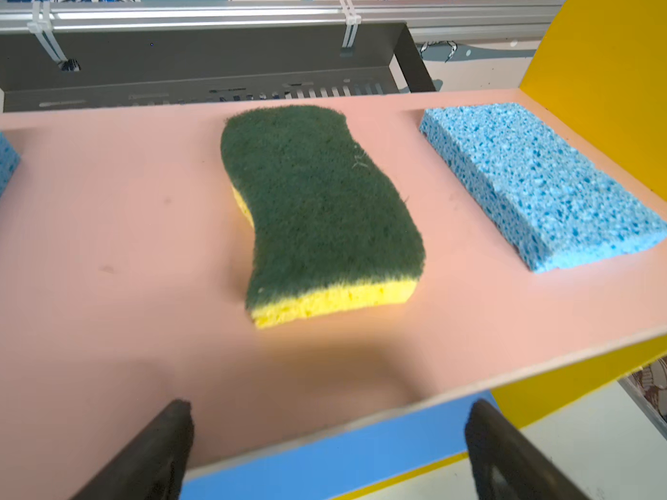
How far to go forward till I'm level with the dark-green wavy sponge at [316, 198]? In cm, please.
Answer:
6.1
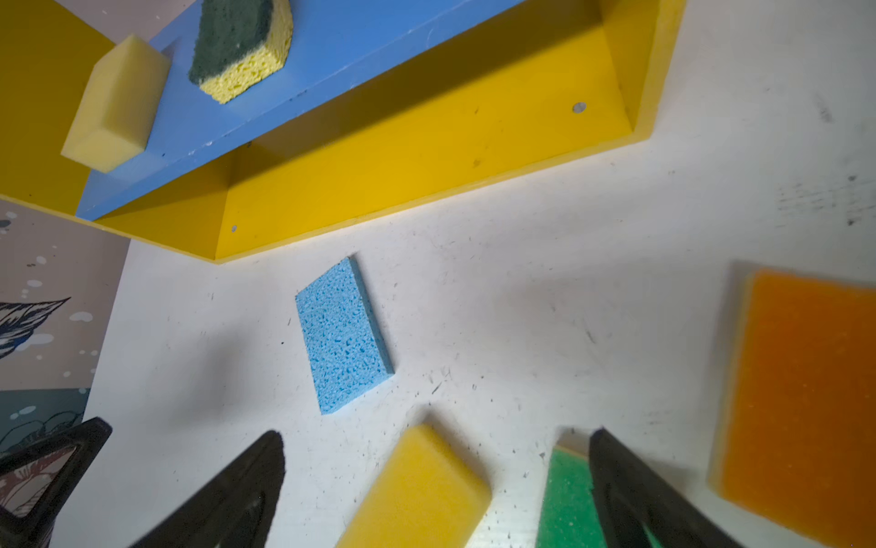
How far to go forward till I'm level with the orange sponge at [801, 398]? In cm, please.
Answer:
4.7
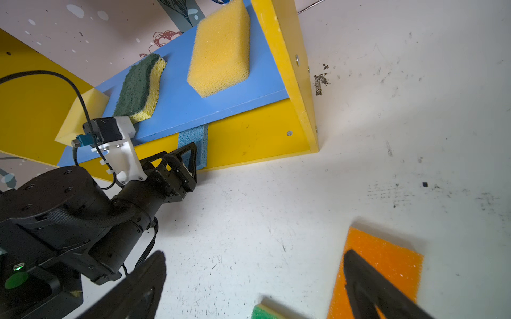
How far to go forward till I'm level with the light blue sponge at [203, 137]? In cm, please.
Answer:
29.7
